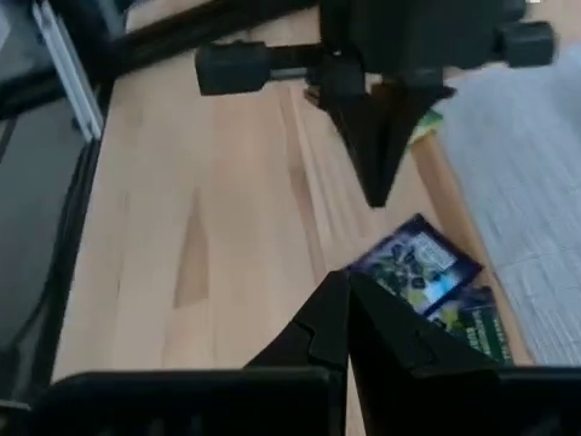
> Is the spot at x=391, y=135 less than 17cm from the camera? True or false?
False
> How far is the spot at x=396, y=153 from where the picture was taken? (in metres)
The depth is 0.219m.
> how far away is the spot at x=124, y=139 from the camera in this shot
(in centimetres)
45.4cm, roughly.
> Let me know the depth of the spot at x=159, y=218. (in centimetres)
That's 37.0cm.
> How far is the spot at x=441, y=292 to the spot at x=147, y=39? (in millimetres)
Around 494mm, point to point.
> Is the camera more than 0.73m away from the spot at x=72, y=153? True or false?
False
